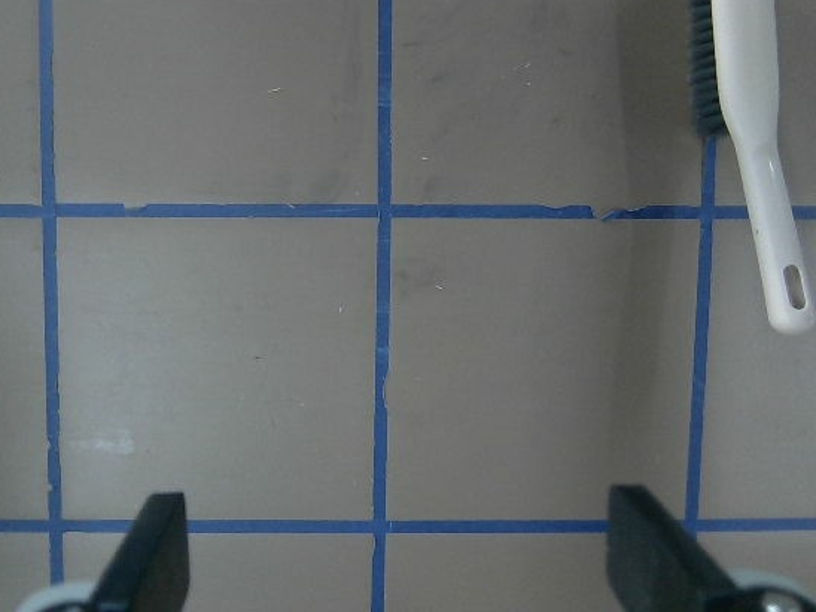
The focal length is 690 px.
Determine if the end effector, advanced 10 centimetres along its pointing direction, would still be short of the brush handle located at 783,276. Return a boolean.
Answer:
True
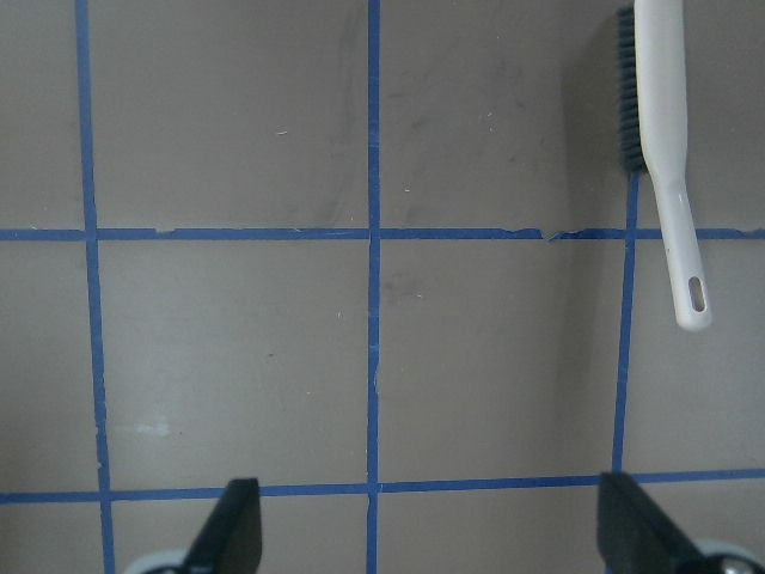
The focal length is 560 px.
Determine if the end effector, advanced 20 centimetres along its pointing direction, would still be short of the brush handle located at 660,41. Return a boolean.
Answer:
True
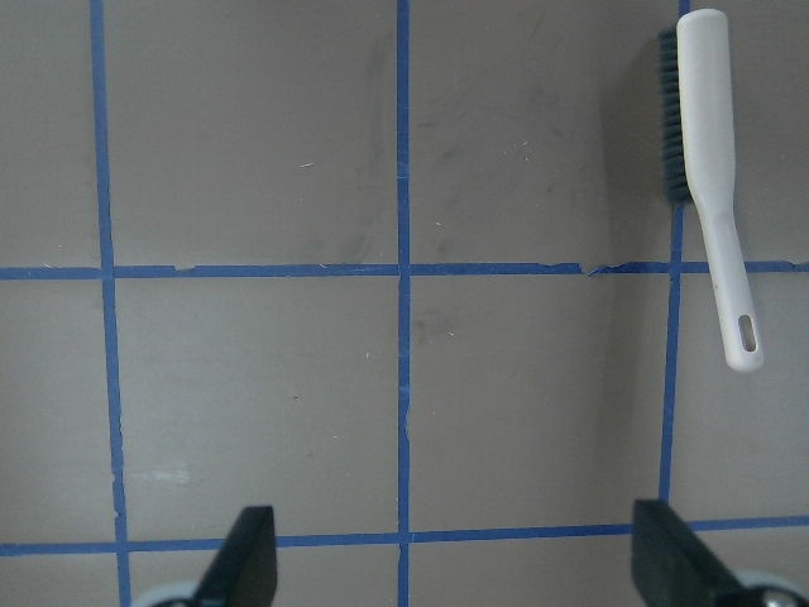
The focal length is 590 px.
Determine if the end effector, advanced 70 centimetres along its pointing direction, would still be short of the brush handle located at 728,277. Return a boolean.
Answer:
False
